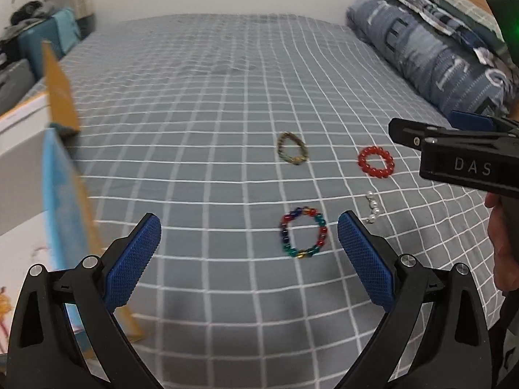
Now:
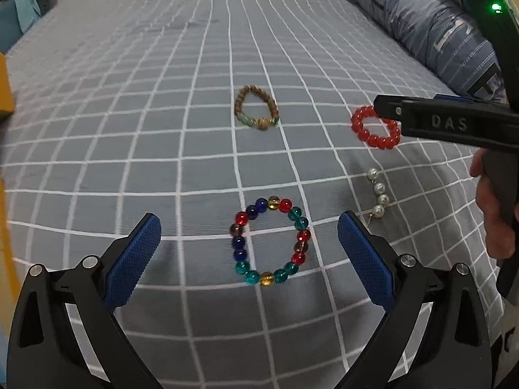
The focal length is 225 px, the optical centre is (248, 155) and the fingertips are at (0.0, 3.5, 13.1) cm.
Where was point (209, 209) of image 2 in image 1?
[266, 213]
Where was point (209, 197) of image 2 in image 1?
[266, 206]
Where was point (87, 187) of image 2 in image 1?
[177, 198]
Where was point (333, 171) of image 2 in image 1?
[343, 192]
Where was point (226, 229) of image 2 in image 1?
[276, 225]
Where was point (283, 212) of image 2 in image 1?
[311, 216]
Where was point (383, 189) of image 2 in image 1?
[376, 204]
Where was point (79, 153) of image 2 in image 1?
[164, 174]
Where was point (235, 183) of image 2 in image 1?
[280, 198]
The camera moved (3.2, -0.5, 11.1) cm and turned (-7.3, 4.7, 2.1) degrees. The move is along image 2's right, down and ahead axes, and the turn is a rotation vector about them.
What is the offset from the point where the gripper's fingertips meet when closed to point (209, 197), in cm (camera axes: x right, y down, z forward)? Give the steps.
Same point in image 1: (266, 206)
Lens distortion: small
Corrected for the turn = (266, 206) rotated by (7.3, -4.7, -2.1) degrees = (249, 176)
Shift in x = 249 - 209 = 40 px
Pixels from centre = 249 - 248 = 1 px
Depth = (focal length × move right - pixels from centre × move ahead) / shift = (225 × 3.2 - 1 × 11.1) / 40 = (720 - 11.1) / 40 = 708.9 / 40 = 17.7 cm
Right of the camera = (x - centre x) × depth / focal length = (209 - 248) × 17.7 / 225 = -3.1 cm
Down from the camera = (y - centre y) × depth / focal length = (197 - 155) × 17.7 / 225 = 3.3 cm
From the fingertips = (right, down, depth) - fingertips = (-3.1, 3.3, 17.7) - (0.0, 3.5, 13.1) = (-3.1, -0.2, 4.6) cm
Would closing now pinch that exact spot? no
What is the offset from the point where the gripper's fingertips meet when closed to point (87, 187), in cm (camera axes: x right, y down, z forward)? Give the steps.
Same point in image 1: (177, 198)
Lens distortion: too large to triangulate
Depth ≈ 16.3 cm
Right of the camera ≈ -14.5 cm
Down from the camera ≈ 2.9 cm
From the fingertips = (right, down, depth) - fingertips = (-14.5, 2.9, 16.3) - (0.0, 3.5, 13.1) = (-14.5, -0.6, 3.2) cm
Would closing now pinch that exact spot? no
